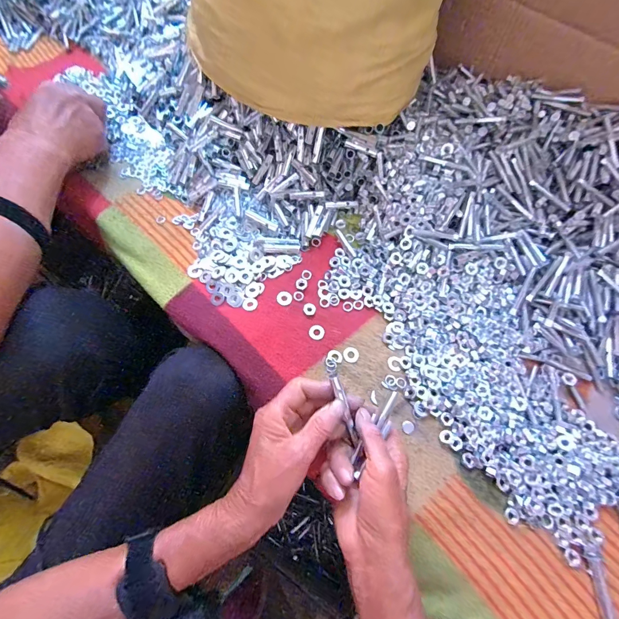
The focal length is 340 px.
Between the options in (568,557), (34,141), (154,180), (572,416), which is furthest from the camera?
(154,180)

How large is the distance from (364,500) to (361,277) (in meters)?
0.239

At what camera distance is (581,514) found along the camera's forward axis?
0.322 metres

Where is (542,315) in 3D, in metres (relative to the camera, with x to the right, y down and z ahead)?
(0.254, 0.007, 0.376)

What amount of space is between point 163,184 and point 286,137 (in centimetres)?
18.4

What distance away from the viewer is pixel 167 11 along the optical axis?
529 millimetres

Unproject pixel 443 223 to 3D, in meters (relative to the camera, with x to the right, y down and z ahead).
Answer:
(0.153, -0.098, 0.393)

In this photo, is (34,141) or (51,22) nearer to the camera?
(34,141)

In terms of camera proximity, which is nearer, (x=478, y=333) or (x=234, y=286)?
(x=478, y=333)

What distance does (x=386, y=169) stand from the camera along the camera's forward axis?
413mm

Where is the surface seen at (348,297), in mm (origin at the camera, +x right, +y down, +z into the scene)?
(46, -15, 412)

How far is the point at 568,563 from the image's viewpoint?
31.3 cm

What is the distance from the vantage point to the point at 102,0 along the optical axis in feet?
1.884

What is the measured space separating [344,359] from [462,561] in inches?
8.44

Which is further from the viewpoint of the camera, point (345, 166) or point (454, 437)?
point (345, 166)

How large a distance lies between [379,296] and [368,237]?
3.01 inches

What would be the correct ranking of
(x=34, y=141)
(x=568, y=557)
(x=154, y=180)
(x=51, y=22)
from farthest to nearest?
(x=51, y=22) > (x=154, y=180) > (x=34, y=141) > (x=568, y=557)

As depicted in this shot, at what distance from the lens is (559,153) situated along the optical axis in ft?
1.365

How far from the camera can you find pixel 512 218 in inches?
16.36

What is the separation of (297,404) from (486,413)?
7.73 inches

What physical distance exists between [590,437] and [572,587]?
5.29 inches

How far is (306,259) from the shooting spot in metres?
0.427

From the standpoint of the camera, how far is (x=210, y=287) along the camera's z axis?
1.369 feet
